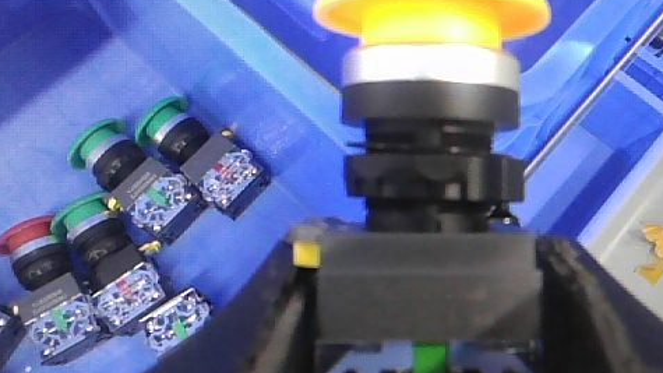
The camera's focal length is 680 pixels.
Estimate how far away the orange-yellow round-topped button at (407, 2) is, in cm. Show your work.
Actual size ~ 3.3 cm
Opposite edges: (316, 0), (549, 7)
Apparent size = sqrt((549 - 316)**2 + (7 - 0)**2) = 233 px
Distance = focal length * actual size / apparent size = 680 * 3.3 / 233 = 9.6 cm
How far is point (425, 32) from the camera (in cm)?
9.2
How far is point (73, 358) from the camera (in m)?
0.379
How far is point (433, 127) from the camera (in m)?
0.093
